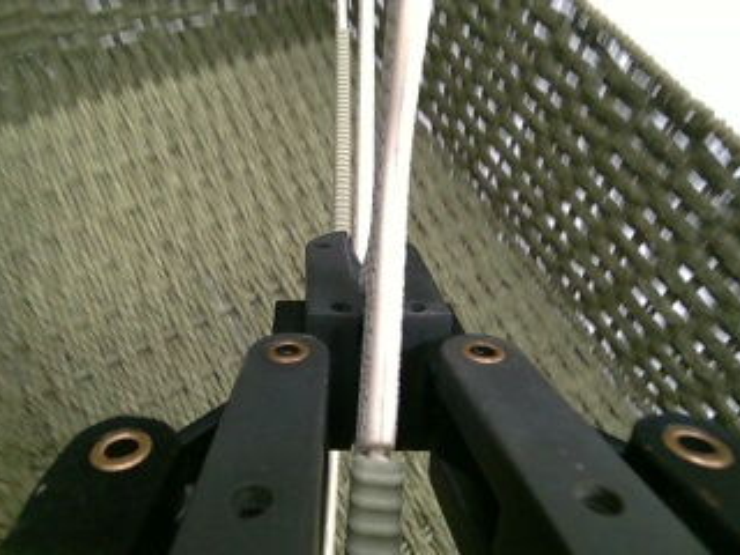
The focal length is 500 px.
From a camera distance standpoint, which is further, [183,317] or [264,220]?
[264,220]

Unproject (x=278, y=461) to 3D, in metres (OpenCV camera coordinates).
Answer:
(-0.010, 0.021, 0.056)

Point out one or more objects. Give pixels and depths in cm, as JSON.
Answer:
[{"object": "pale bar", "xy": [389, 232], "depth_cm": 8.1}]

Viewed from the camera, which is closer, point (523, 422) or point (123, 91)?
point (523, 422)

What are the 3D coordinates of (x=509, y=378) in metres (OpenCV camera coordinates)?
(0.020, 0.015, 0.075)

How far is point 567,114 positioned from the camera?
0.752 feet

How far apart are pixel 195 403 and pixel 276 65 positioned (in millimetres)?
212

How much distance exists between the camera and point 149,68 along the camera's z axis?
0.285 metres

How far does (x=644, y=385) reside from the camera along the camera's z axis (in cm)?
25.5

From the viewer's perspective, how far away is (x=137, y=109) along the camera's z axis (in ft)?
0.889

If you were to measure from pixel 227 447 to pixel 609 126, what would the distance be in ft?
0.696

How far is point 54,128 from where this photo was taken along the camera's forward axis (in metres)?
0.254

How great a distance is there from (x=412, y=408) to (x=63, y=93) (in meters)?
0.280

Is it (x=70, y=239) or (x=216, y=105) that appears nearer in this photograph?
(x=70, y=239)

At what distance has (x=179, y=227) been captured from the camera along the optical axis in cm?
24.5

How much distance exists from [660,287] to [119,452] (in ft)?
0.748

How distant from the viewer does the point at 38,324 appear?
0.686 ft

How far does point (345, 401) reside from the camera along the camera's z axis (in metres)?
0.087
